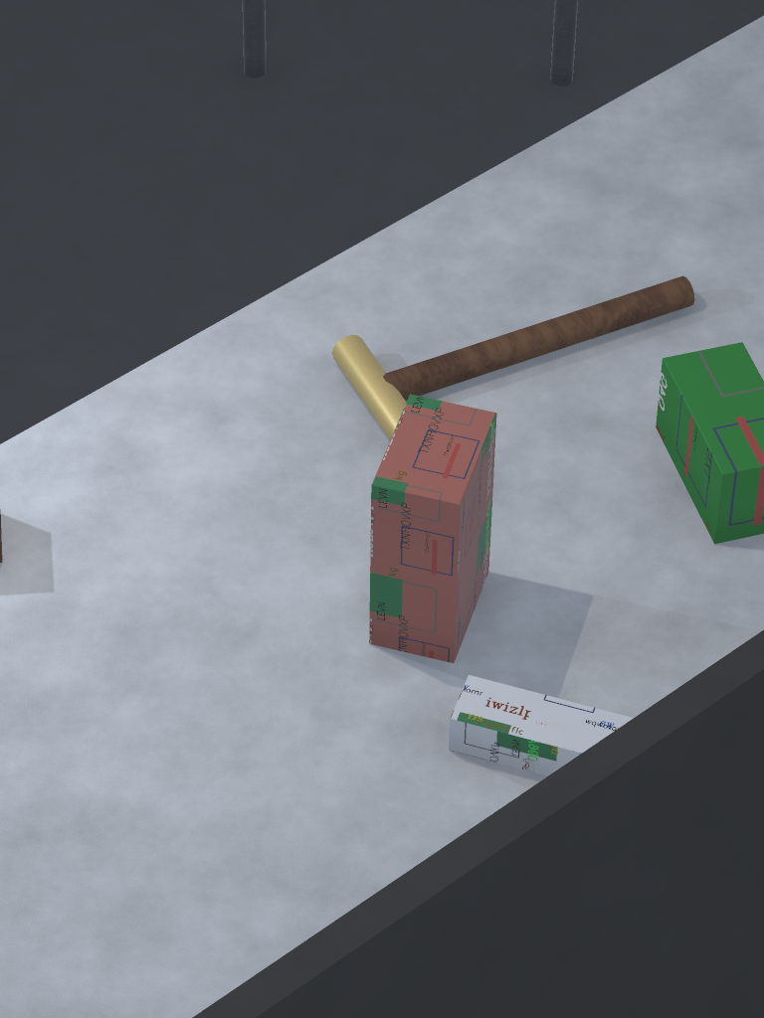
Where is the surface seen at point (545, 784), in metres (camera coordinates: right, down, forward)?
(0.085, 0.143, 1.774)

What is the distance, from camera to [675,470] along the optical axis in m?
2.593

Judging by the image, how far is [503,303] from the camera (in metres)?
2.721

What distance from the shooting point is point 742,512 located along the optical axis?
2523mm

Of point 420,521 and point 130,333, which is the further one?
point 130,333

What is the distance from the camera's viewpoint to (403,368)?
263.4 cm

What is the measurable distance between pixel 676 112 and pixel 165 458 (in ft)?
1.930

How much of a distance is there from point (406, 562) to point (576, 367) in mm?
343

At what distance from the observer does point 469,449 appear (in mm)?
2372

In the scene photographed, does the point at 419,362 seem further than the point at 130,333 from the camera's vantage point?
No

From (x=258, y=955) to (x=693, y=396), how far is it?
56.3cm

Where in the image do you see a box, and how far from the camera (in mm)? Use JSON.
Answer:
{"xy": [716, 435], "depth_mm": 2513}

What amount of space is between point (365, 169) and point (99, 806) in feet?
6.100

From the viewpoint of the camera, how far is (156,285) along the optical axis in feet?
12.983

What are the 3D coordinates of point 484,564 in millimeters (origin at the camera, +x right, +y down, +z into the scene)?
(75, 40, 2492)

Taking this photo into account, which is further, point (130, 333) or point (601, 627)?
point (130, 333)

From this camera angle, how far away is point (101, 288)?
395.3 cm

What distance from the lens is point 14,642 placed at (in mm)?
2464
